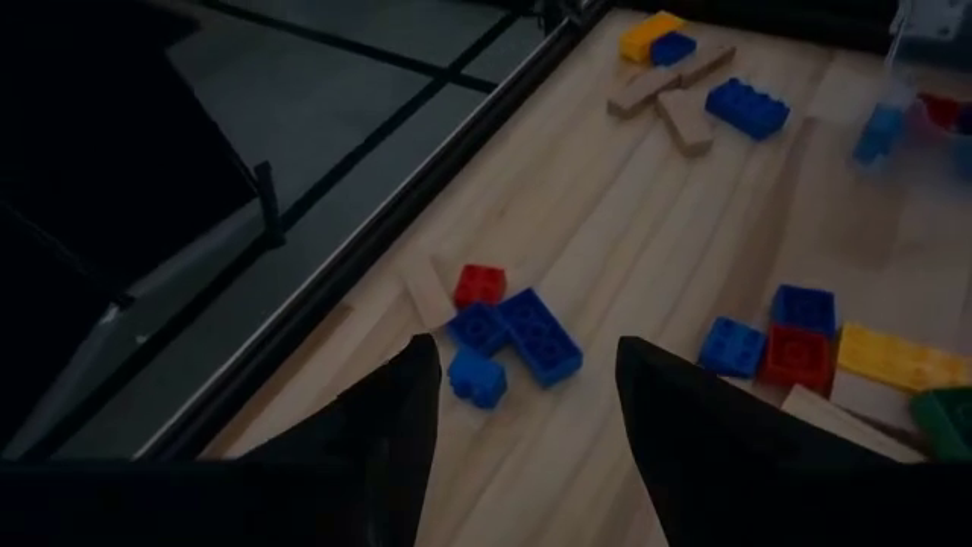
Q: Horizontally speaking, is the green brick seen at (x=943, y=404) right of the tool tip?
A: yep
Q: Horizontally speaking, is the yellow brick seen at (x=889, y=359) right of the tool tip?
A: yep
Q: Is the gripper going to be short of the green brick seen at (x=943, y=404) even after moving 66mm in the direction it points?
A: yep
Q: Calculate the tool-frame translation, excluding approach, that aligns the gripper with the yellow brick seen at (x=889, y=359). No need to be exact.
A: 9in to the right / 4in down
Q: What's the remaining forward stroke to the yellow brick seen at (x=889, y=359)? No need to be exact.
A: about 6in
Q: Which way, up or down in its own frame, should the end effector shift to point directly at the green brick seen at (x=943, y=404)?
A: down
